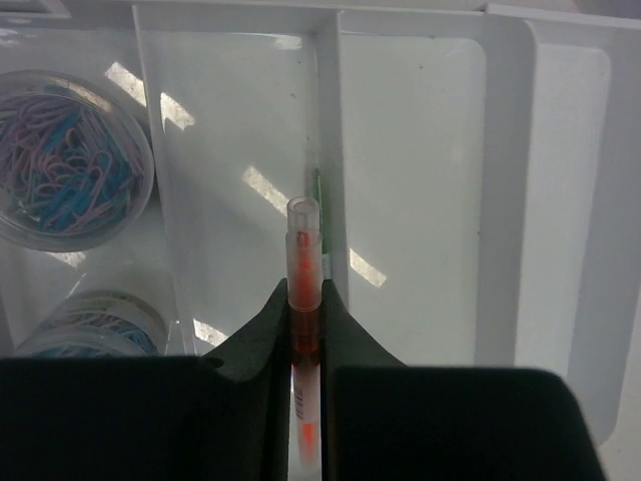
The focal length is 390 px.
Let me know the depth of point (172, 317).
Around 20.1 centimetres

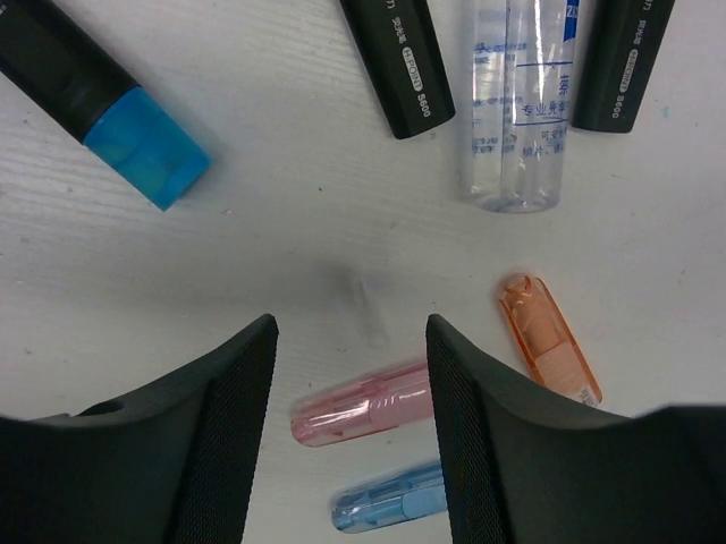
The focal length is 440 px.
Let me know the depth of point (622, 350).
Around 21.7 centimetres

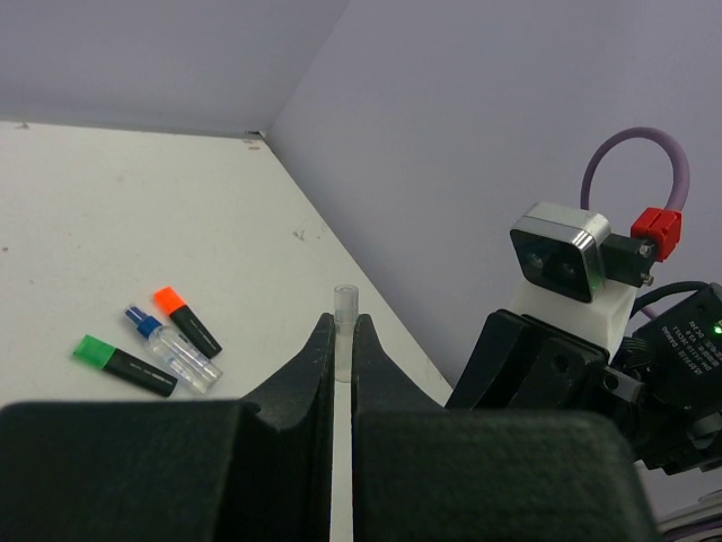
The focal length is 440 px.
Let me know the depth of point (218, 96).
Around 82.1 centimetres

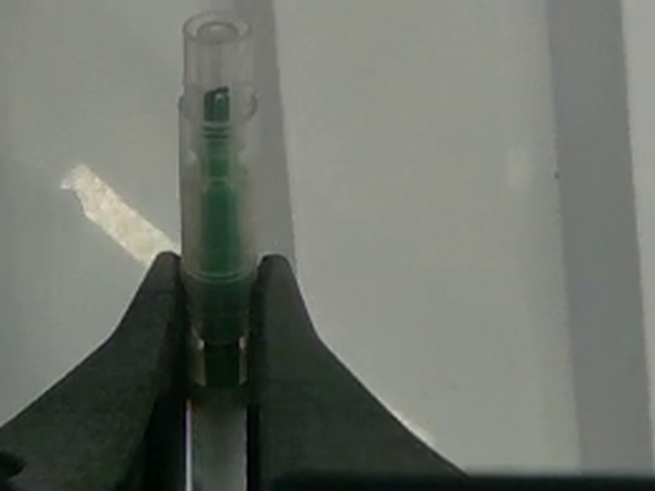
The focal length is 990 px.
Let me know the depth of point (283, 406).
Around 9.3 centimetres

